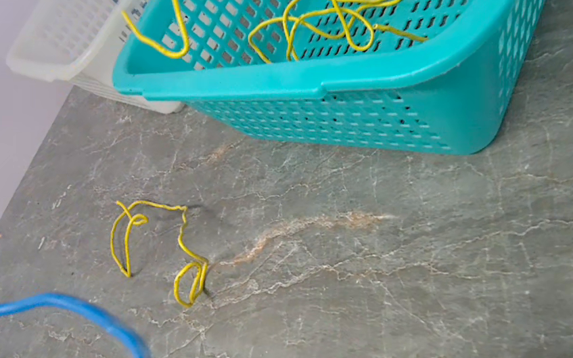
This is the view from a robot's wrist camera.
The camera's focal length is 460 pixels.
Input: Is pixel (310, 7) out past 20 cm from the camera? Answer yes or no.
Output: yes
Input: What's the range from the camera to pixel (105, 238)?
Output: approx. 44.2 cm
Input: How far does the camera sit from pixel (433, 264)?
Output: approx. 22.9 cm
Input: Tell me how far into the scene pixel (390, 343) sits, measured from the camera.
Output: approx. 22.1 cm
Input: Need the camera-distance difference: pixel (53, 171) minus pixel (423, 163).
Output: approx. 34.0 cm
